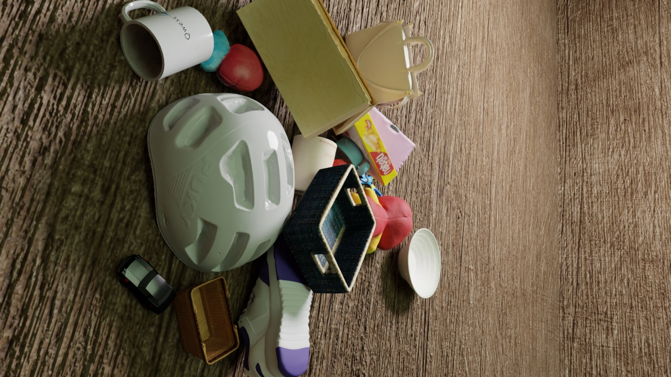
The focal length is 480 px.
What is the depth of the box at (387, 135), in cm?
112.7
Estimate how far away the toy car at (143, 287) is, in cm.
65.6
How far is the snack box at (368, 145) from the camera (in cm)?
101.3
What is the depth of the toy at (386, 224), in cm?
107.7
